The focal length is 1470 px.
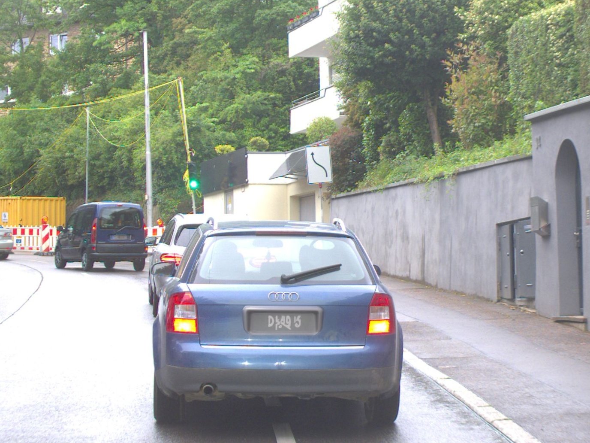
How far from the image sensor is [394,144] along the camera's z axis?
110 feet

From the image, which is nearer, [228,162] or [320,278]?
[320,278]

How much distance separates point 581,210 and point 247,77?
41450mm

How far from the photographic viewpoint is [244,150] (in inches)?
1987

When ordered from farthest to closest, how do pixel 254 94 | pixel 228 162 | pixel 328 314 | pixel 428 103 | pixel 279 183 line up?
pixel 254 94, pixel 228 162, pixel 279 183, pixel 428 103, pixel 328 314

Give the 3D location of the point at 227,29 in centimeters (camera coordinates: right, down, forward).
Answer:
(-281, -790, 6105)

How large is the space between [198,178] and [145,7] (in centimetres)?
1373

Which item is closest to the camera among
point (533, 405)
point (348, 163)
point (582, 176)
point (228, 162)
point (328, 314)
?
point (328, 314)

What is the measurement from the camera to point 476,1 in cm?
2951

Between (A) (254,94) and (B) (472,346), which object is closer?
(B) (472,346)

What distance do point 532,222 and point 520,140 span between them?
2.09 m

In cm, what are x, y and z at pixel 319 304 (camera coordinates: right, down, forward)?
(16, 53, 950)

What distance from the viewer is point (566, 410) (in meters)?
11.1

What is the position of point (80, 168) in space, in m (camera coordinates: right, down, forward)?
(-9.38, -2.29, 64.56)

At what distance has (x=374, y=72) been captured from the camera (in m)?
31.2

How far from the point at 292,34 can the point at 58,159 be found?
473 inches

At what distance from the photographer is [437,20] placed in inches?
1181

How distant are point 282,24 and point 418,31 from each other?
32.1 meters

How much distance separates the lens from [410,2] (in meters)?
30.1

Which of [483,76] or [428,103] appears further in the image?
[428,103]

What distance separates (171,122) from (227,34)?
5.09 meters

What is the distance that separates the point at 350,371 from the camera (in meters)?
9.43

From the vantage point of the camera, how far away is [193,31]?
66.6 metres
